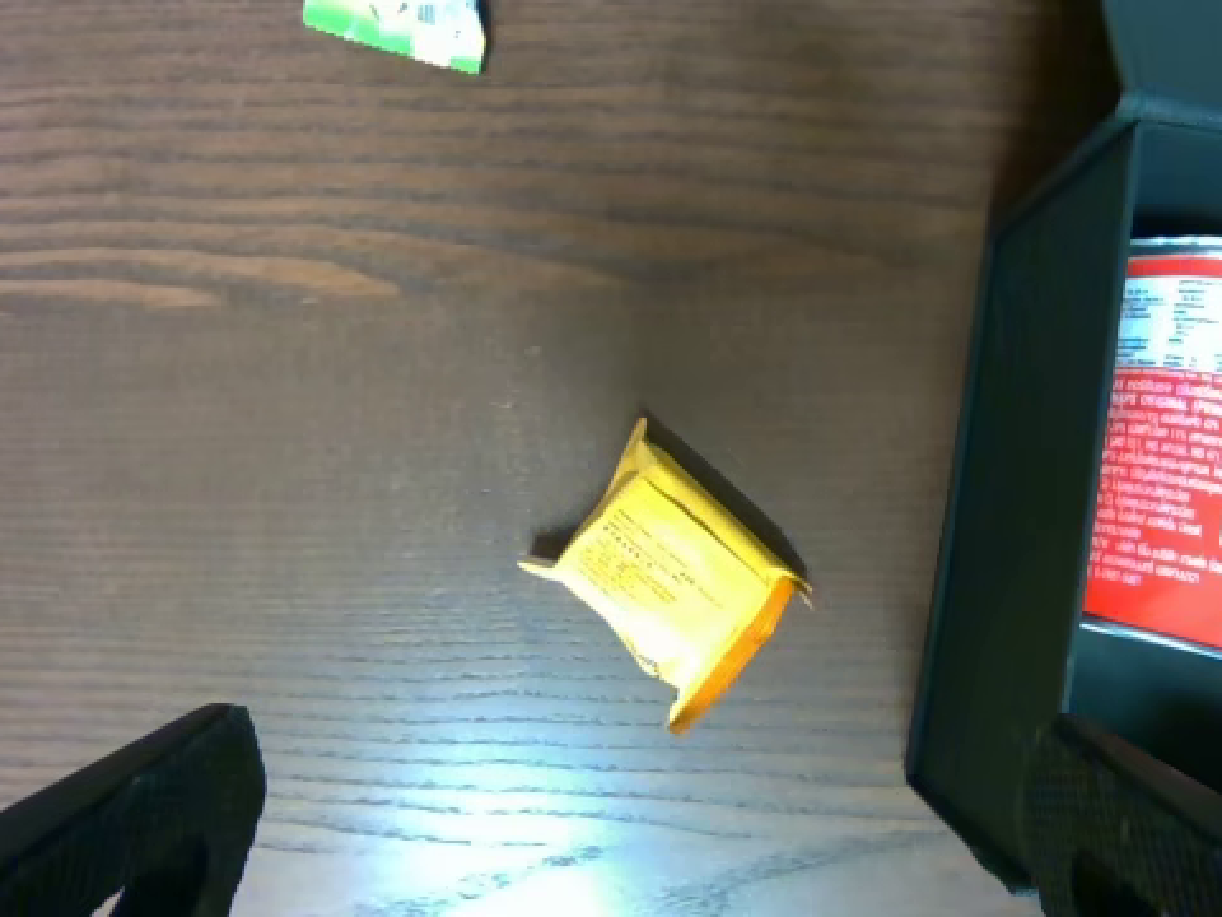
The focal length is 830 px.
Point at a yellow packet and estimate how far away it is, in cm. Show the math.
Location: (670, 574)
Opposite edges: (594, 510), (746, 664)
Apparent span = sqrt((746 - 594)**2 + (664 - 510)**2) = 216 px
Physical span ~ 6.3 cm
Distance from the camera = focal length * physical span / apparent span = 830 * 6.3 / 216 = 24.2 cm
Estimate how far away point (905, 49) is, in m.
0.279
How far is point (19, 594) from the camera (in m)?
0.272
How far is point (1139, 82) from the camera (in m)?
0.194
